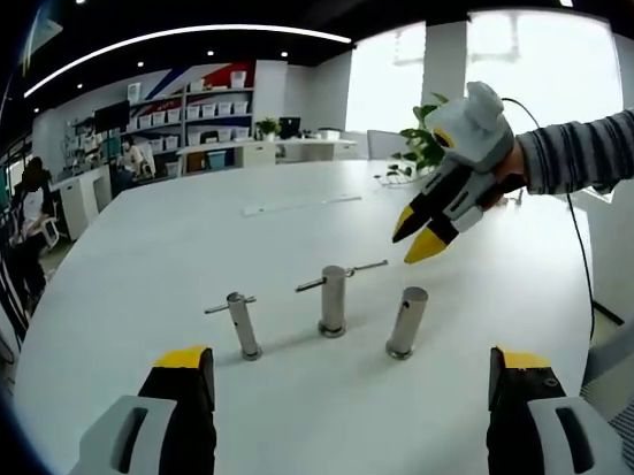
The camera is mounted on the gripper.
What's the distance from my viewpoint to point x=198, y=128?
Approximately 423.5cm.
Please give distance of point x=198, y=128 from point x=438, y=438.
Approximately 540.7cm.
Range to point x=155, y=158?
Approximately 397.0cm.
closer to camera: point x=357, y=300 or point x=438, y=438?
Point x=438, y=438.
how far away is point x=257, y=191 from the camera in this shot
Approximately 65.3cm.
